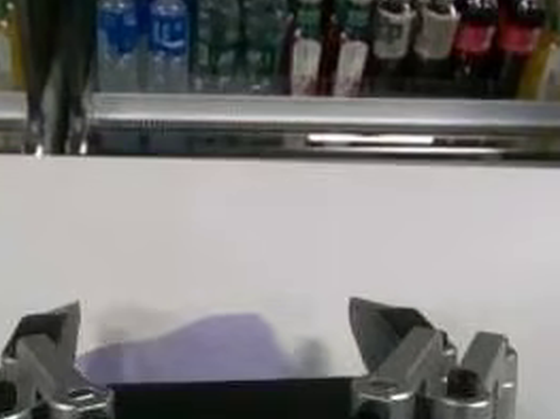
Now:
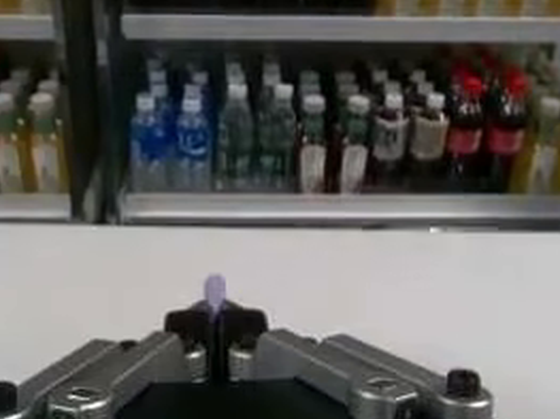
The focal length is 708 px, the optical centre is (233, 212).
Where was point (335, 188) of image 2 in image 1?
[329, 89]
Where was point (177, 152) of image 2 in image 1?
[151, 44]
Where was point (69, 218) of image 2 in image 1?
[26, 120]
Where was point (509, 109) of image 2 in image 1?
[527, 3]
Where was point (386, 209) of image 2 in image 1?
[383, 114]
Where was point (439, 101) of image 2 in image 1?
out of view
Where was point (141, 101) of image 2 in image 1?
out of view
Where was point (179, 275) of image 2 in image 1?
[237, 240]
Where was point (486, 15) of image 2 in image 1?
out of view
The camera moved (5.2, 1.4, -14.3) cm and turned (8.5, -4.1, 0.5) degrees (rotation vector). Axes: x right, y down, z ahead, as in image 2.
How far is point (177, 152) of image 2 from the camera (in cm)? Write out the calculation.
Match in image 1: (151, 44)
Lens distortion: small
With the camera's turn undone = (151, 44) rotated by (-8.5, 4.1, -0.5) degrees = (202, 153)
Disparity in x = 202 - 177 = 25 px
Pixels from centre = 202 - 233 = -31 px
Depth = (focal length · move right - pixels from centre · move ahead) / disparity = (708 · 5.2 - (-31) · (-14.3)) / 25 = (3681.6 - 443.3) / 25 = 3238.3 / 25 = 129.5 cm
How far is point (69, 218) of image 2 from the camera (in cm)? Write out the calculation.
Match in image 1: (26, 120)
Lens distortion: small
With the camera's turn undone = (26, 120) rotated by (-8.5, 4.1, -0.5) degrees = (81, 228)
Disparity in x = 81 - 69 = 12 px
Pixels from centre = 81 - 233 = -152 px
Depth = (focal length · move right - pixels from centre · move ahead) / disparity = (708 · 5.2 - (-152) · (-14.3)) / 12 = (3681.6 - 2173.6) / 12 = 1508 / 12 = 125.7 cm
